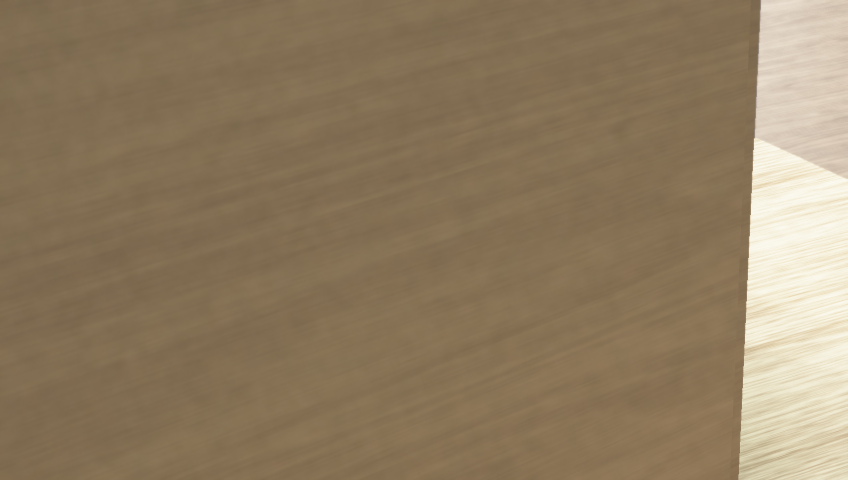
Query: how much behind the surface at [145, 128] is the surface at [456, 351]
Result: roughly 69 millimetres
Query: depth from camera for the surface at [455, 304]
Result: roughly 375 millimetres
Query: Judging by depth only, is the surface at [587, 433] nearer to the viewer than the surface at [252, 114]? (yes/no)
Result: no
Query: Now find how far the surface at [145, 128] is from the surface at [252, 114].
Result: roughly 24 millimetres
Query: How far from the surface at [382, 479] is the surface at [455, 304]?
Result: roughly 44 millimetres
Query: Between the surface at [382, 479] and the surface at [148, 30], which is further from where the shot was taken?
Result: the surface at [382, 479]
